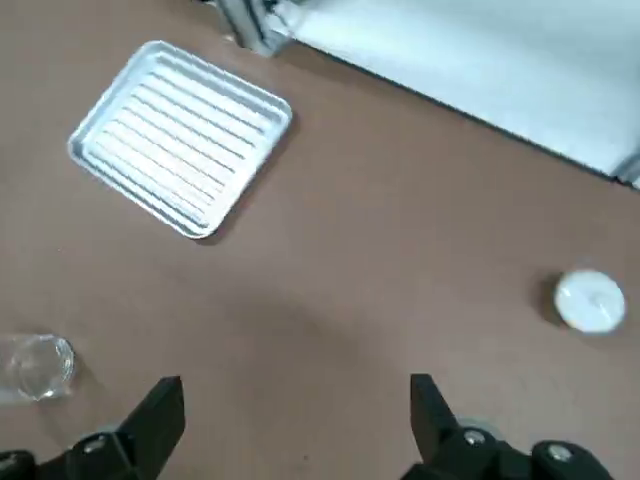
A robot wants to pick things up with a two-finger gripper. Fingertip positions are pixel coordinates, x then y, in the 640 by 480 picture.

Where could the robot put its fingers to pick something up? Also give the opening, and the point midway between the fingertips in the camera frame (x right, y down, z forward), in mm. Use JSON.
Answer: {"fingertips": [[213, 84], [227, 66]], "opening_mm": 30, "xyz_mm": [-130, -215, 499]}

